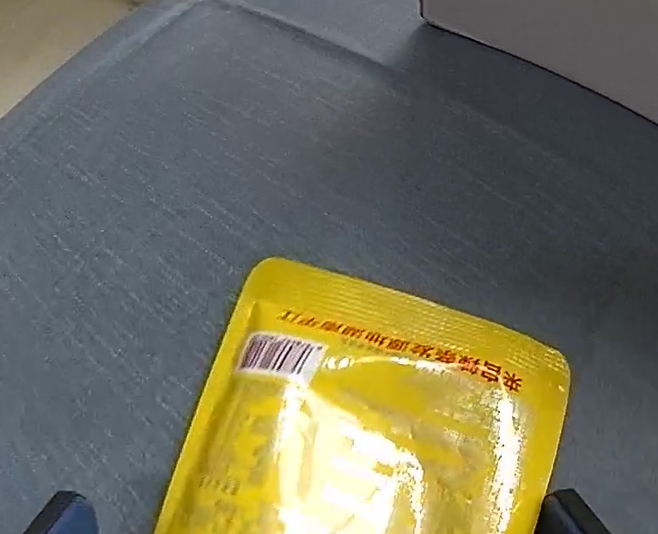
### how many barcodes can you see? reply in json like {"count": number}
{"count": 1}

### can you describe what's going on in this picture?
a shiny yellow packet with a barcode and red chinese lettering lies on a dark grey-blue surface with a curved edge. part of a pale, box-like object shows at the top right, and the dark tips of what looks like a gripper poke in at the bottom. light is glaring off the middle of the packet.

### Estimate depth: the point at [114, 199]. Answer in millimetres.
162

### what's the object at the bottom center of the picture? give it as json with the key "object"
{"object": "shiny yellow packet"}

